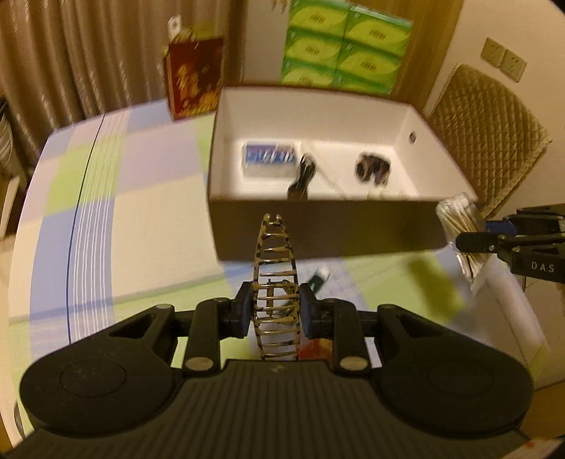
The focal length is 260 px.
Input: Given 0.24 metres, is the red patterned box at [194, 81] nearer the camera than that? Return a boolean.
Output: false
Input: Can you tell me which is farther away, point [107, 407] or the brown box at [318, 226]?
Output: the brown box at [318, 226]
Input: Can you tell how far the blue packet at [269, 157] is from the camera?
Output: 38.5 centimetres
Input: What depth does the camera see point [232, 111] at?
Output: 39.6 centimetres
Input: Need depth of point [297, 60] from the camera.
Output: 52.2 centimetres
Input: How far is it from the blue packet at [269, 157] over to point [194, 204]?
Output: 13.0 centimetres
